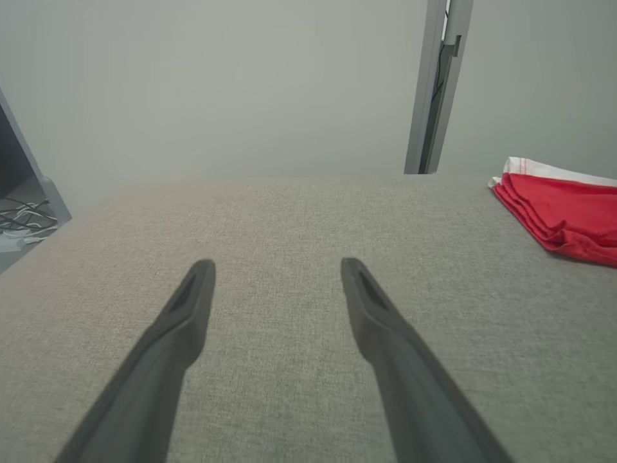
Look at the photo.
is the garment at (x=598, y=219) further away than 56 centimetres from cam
no
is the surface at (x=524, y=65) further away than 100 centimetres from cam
no
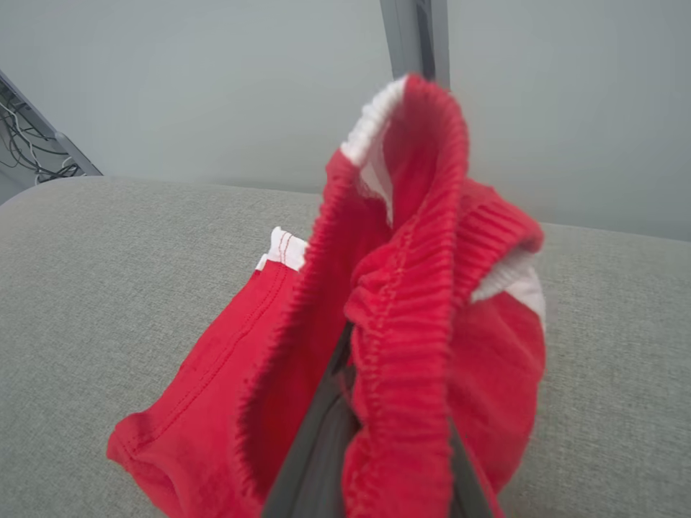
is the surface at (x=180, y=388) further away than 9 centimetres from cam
yes
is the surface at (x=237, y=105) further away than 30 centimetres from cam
yes
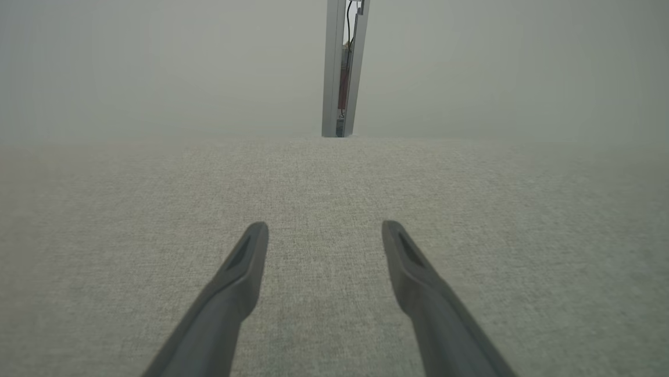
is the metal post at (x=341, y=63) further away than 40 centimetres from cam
yes
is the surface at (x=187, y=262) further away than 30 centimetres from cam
no
